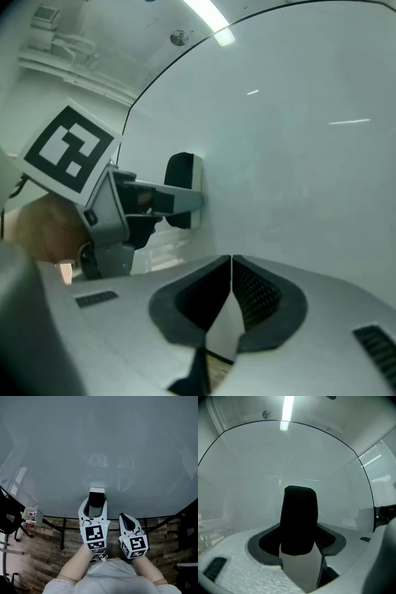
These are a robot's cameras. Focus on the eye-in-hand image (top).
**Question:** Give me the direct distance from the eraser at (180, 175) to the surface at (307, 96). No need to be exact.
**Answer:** roughly 8 inches

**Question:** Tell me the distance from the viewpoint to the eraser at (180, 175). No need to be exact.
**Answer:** roughly 8 inches

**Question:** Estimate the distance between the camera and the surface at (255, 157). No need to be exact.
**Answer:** roughly 5 inches

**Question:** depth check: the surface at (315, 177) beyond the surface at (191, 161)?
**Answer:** nope

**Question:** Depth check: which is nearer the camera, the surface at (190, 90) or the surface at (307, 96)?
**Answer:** the surface at (307, 96)

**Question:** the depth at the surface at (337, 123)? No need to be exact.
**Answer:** roughly 3 inches

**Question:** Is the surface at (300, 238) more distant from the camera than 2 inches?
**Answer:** yep

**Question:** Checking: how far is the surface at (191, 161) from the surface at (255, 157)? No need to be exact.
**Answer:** roughly 4 inches

